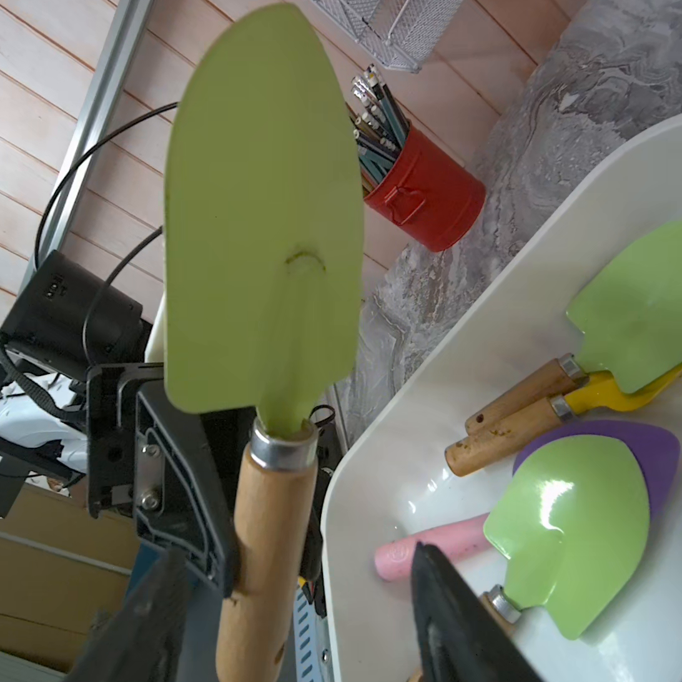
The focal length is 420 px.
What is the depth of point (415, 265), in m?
0.527
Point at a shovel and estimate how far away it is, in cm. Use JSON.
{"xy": [263, 191], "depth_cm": 9.2}
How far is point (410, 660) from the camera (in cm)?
28.5
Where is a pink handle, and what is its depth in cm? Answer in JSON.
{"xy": [459, 537], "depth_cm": 28.4}
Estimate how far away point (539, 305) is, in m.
0.286
